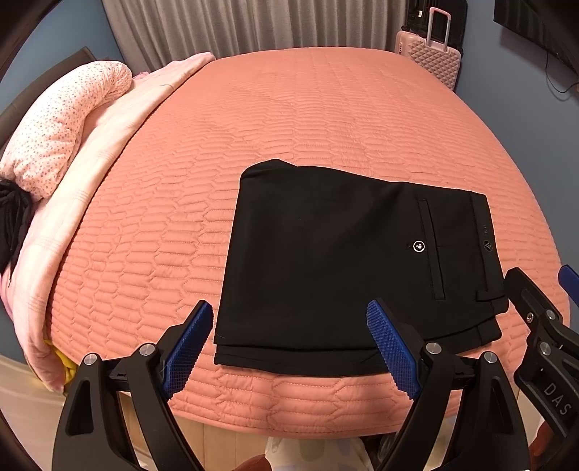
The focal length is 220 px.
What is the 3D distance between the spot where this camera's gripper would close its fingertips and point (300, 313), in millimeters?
69

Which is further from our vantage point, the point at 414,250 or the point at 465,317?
the point at 414,250

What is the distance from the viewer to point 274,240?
0.230 meters

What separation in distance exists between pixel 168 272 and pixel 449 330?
0.320 m

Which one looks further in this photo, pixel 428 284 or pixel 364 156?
pixel 364 156

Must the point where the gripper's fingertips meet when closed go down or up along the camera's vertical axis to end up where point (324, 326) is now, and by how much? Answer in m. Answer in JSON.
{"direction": "down", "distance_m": 0.038}

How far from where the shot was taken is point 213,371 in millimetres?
189

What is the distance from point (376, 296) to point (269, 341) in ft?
0.346

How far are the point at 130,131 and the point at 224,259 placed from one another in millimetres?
568

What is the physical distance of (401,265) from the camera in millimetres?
204

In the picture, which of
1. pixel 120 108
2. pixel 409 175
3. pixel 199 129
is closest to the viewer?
pixel 409 175

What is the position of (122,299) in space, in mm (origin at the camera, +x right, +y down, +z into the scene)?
(-230, 76, 236)

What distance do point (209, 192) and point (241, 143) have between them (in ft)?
0.414

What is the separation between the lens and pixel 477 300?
6.47 inches

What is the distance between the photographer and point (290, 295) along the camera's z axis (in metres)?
0.202

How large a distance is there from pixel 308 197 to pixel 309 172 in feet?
0.125

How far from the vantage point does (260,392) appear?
177 millimetres

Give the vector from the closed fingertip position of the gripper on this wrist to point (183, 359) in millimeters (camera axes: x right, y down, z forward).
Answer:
(-42, 11, -58)

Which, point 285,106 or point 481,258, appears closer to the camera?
point 481,258

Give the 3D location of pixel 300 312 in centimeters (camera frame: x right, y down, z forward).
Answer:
(0.9, 6.1, 19.3)

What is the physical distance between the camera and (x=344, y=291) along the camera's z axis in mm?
199

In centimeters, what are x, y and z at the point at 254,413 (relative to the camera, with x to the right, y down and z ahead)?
(-3.4, 16.0, 16.6)

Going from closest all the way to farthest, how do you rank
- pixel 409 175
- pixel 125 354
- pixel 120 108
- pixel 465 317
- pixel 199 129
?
1. pixel 465 317
2. pixel 125 354
3. pixel 409 175
4. pixel 199 129
5. pixel 120 108

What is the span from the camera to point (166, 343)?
2.84 inches

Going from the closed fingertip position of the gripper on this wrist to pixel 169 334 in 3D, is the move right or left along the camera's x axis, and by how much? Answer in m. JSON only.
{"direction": "left", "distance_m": 0.050}

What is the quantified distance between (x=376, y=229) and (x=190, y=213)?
24.6 centimetres

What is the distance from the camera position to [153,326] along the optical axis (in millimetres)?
216
